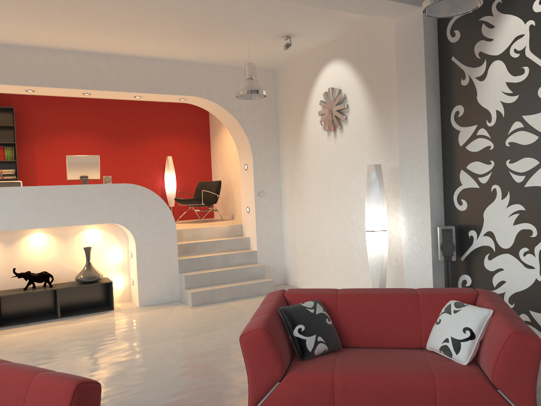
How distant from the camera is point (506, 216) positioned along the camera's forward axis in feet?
13.8

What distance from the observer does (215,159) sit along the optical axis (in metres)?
10.1

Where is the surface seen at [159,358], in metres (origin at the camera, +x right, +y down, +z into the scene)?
(-1.05, 1.48, 4.46)

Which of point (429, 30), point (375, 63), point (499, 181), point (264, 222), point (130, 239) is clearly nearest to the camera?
point (499, 181)

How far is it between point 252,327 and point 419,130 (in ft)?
9.40

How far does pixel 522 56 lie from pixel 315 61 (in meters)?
3.15

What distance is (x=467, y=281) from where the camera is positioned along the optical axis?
4.61m

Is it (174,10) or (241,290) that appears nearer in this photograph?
(174,10)

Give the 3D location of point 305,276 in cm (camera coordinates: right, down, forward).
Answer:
(53, 113, 721)

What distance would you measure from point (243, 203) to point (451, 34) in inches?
168

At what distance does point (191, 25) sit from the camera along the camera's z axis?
545 cm

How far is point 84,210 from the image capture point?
246 inches

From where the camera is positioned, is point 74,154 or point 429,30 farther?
point 74,154

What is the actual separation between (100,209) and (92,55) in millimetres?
2066

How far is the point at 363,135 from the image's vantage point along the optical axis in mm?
5857

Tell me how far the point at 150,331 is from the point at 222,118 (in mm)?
3658

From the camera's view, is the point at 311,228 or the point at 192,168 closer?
the point at 311,228

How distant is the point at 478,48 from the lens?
438cm

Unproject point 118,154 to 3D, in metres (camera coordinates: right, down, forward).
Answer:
(-3.03, -0.98, 9.36)

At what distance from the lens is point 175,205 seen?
9924 mm

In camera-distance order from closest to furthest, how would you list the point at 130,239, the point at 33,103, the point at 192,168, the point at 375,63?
1. the point at 375,63
2. the point at 130,239
3. the point at 33,103
4. the point at 192,168

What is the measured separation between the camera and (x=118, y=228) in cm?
689

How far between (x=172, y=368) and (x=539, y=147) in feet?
12.1
